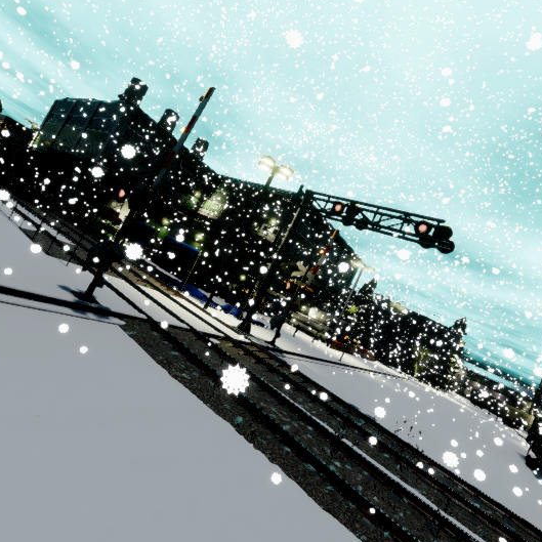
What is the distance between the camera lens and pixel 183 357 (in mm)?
9571

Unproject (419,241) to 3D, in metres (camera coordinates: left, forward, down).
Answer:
(-6.82, 15.48, -1.43)

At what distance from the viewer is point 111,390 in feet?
19.9

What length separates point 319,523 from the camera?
5535mm

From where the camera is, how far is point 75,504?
3530 millimetres

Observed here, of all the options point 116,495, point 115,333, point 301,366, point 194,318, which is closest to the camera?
point 116,495

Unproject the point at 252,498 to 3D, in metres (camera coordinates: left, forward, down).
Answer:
(0.30, 5.23, 3.45)

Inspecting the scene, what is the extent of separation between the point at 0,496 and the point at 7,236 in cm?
1403

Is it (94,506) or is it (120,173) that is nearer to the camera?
(94,506)

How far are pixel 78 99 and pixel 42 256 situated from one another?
1726 inches

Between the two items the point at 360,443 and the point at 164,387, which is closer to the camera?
the point at 164,387

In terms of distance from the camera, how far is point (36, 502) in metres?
3.33

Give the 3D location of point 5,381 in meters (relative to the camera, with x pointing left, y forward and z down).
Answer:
(3.96, 4.78, 1.64)

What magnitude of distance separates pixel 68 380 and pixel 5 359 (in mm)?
1031

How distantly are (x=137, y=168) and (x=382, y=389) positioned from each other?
35.2 meters

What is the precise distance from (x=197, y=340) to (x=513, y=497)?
13.7 meters

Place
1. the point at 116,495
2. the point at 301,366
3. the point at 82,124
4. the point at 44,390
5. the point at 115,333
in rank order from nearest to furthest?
the point at 116,495, the point at 44,390, the point at 115,333, the point at 301,366, the point at 82,124

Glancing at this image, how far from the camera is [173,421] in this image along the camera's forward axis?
20.2ft

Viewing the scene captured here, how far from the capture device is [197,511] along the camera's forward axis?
437cm

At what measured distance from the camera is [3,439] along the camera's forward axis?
381 centimetres

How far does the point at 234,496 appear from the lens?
5037mm

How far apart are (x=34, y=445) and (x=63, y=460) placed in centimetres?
40

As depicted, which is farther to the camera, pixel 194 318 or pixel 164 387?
pixel 194 318
